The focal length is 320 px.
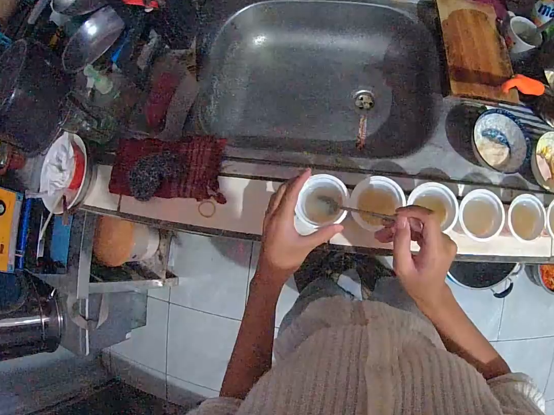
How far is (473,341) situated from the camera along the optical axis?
1.009 ft

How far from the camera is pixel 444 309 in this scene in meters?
0.305

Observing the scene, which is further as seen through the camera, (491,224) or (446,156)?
(446,156)

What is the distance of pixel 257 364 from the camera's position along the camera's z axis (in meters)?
0.379

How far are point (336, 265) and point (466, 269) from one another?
532 millimetres

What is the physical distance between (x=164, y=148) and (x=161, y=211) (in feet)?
0.368

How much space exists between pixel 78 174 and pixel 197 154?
0.838ft

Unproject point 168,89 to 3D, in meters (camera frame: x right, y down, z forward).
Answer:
(-0.219, -0.225, 0.558)

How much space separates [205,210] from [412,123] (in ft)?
1.308

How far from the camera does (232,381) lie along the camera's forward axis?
0.380m

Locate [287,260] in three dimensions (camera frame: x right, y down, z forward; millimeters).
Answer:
(12, 64, 377)

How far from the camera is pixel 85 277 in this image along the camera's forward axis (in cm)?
83.3

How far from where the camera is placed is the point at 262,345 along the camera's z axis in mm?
382

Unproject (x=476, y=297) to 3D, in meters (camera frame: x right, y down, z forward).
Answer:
(0.857, 0.411, 1.136)

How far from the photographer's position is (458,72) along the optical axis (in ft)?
1.396

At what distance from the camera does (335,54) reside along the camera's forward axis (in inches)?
25.74

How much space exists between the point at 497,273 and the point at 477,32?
3.209ft

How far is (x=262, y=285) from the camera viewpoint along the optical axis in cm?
37.9

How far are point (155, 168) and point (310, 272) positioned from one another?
87.5 cm
